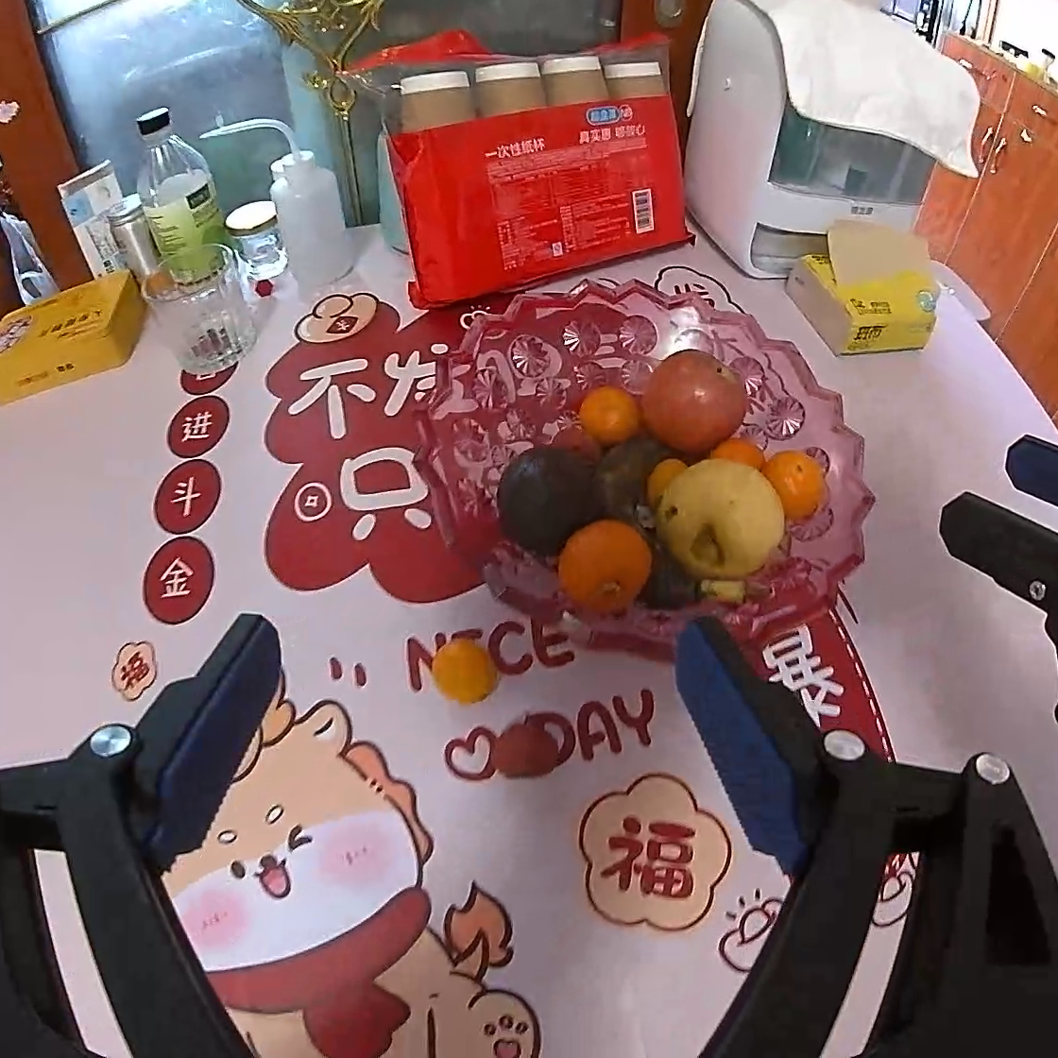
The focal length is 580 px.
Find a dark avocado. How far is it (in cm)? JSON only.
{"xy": [546, 497], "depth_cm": 28.6}
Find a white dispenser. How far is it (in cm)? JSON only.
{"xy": [815, 143], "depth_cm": 38.7}
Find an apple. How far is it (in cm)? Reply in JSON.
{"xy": [692, 402], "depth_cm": 34.2}
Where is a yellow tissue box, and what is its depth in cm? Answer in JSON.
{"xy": [867, 294], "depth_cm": 42.1}
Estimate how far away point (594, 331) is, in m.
0.401
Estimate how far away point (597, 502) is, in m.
0.303
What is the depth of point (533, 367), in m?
0.391
